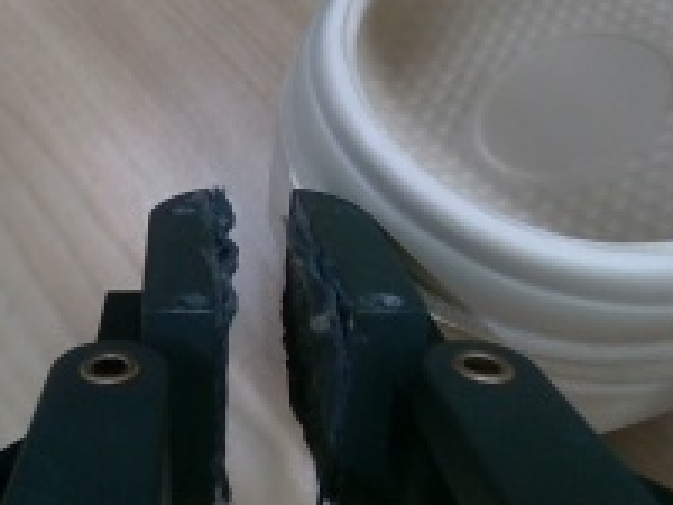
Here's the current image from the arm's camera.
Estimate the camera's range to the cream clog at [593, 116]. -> About 10.9 centimeters from the camera.
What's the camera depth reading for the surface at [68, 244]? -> That's 15.7 centimeters.
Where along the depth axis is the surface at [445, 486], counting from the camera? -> Depth: 7.1 centimeters.
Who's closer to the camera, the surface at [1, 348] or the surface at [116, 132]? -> Looks like the surface at [1, 348].
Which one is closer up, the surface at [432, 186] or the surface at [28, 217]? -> It's the surface at [432, 186].
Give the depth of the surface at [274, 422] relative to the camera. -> The surface at [274, 422] sits about 14.2 centimeters away.
